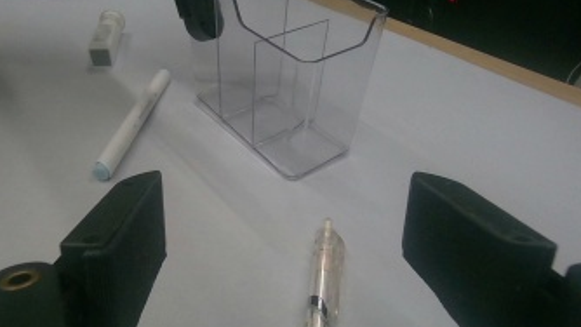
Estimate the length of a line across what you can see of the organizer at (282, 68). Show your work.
Physical size ≈ 12.9 cm
Opposite edges: (194, 44), (364, 95)
Size in pixels = √((364 − 194)² + (95 − 44)²) = 177 px
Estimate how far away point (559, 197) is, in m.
0.25
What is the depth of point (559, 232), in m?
0.23
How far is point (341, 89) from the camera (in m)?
0.23
